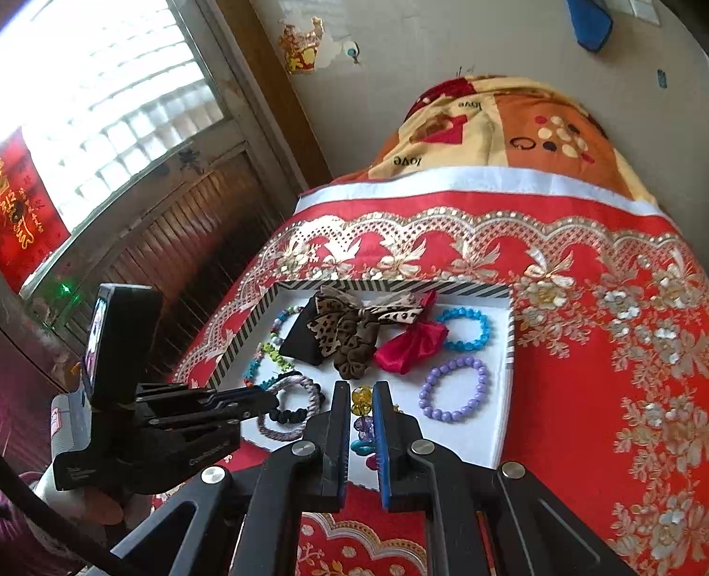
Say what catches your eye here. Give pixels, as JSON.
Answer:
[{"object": "colourful plastic chain bracelet", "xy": [363, 424]}, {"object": "purple bead bracelet", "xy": [454, 388]}]

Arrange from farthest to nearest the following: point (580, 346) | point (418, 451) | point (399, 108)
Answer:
point (399, 108)
point (580, 346)
point (418, 451)

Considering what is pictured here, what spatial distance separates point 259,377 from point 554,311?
36.9 centimetres

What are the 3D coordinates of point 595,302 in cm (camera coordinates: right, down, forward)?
(28.4, 0.9, 25.9)

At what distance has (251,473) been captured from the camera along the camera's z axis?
65mm

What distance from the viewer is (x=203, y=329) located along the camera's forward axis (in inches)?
18.87

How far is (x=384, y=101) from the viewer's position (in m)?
0.67

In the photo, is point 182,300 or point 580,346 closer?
point 580,346

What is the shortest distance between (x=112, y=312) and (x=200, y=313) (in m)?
0.57

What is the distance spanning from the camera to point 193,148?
1.773 feet

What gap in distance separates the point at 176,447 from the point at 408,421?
4.50 inches

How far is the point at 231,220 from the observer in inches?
26.43

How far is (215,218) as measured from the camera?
0.63 m

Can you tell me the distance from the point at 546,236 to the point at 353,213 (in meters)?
0.32

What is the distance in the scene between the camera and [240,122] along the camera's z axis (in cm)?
64.2

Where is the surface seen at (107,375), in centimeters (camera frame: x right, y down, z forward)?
(-11.3, 3.6, 9.3)

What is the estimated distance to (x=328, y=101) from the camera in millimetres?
724

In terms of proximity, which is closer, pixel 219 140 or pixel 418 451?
pixel 418 451
